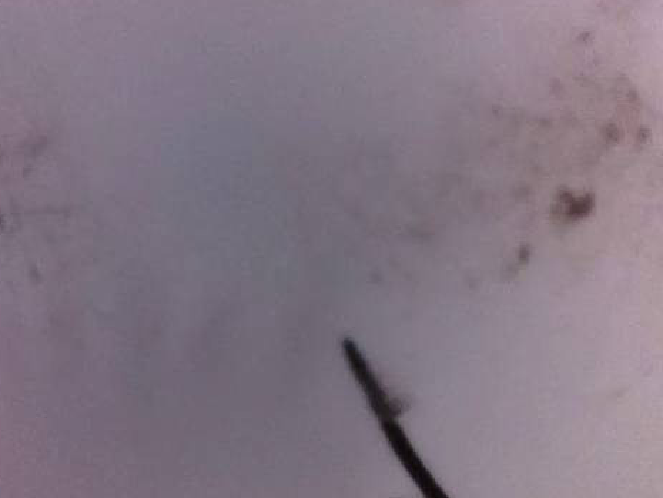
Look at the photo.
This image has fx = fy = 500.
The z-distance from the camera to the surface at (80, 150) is 1.3 in.
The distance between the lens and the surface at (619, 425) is 1.6 in.
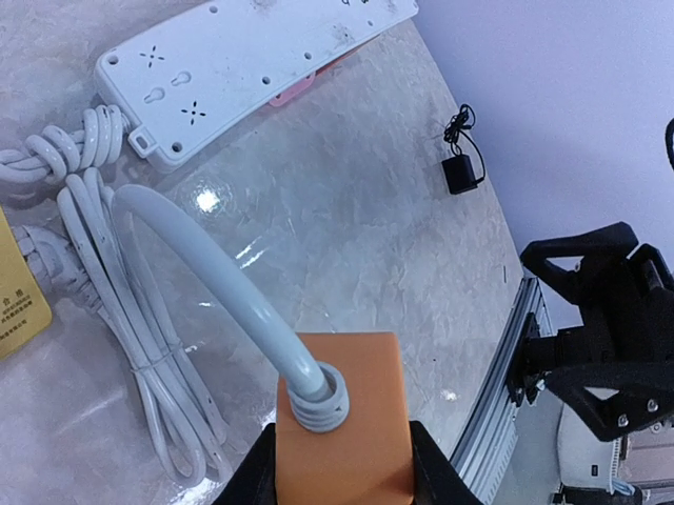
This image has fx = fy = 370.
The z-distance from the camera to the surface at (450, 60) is 24.7 in.
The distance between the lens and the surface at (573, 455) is 26.3 in.
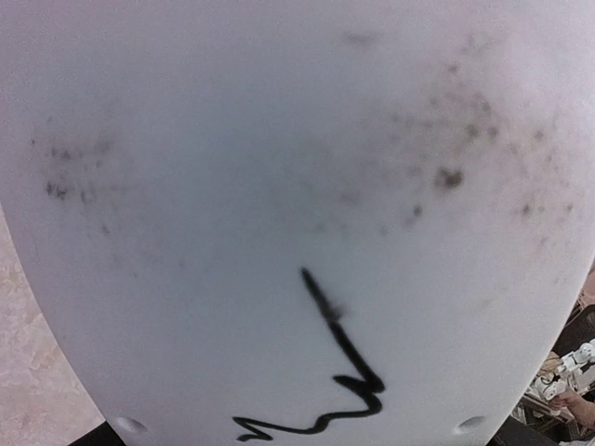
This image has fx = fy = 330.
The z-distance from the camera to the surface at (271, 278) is 1.6 in.
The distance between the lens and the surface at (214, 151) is 1.4 in.
